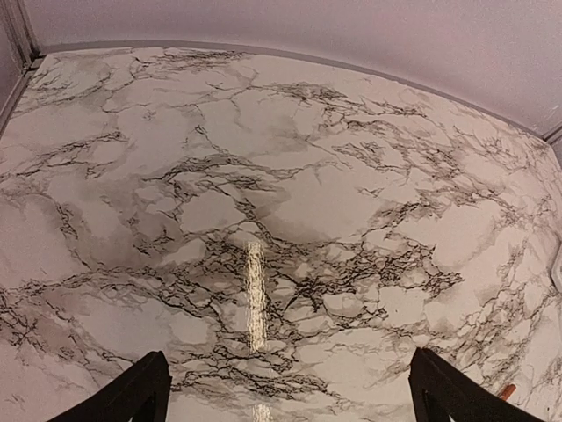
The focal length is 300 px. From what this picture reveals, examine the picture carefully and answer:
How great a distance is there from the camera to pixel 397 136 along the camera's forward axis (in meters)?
0.368

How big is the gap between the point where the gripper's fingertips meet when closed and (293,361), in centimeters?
14.9

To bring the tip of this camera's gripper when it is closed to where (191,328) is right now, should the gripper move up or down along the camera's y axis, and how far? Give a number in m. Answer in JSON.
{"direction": "down", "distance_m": 0.035}

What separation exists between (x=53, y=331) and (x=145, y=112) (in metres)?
0.237

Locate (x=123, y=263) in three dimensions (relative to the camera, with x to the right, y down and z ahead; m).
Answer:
(-0.137, 0.039, 0.222)

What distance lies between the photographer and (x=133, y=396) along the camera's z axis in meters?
0.067

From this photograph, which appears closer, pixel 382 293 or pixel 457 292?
pixel 382 293

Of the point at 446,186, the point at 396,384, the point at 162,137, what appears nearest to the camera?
the point at 396,384

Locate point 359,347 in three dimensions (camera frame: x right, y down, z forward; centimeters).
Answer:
(6.6, 11.7, 24.4)

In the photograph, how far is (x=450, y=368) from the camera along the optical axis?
7.2 cm

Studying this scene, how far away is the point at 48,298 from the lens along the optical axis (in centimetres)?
19.0

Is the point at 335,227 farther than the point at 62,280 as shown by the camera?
Yes

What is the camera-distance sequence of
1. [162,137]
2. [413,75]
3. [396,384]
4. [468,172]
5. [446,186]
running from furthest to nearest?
[413,75] → [468,172] → [446,186] → [162,137] → [396,384]

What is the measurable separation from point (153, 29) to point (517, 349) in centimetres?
67.6

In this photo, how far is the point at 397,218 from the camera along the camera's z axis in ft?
1.024

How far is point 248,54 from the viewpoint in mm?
365

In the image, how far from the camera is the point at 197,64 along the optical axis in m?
0.334

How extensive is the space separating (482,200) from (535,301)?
183mm

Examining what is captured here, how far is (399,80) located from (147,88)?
383mm

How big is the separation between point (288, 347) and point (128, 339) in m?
0.131

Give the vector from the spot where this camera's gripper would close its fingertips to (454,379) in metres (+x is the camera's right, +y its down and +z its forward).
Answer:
(0.047, -0.007, -0.027)

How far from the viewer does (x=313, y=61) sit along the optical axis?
1.295 feet

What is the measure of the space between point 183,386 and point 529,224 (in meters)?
0.549

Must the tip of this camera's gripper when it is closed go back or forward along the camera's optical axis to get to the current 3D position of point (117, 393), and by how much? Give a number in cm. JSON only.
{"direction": "back", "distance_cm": 3.1}

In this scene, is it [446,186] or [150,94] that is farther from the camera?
[446,186]

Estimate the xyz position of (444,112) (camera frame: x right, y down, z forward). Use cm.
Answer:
(26.9, -17.6, 43.3)

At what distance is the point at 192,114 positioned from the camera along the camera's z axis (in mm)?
300
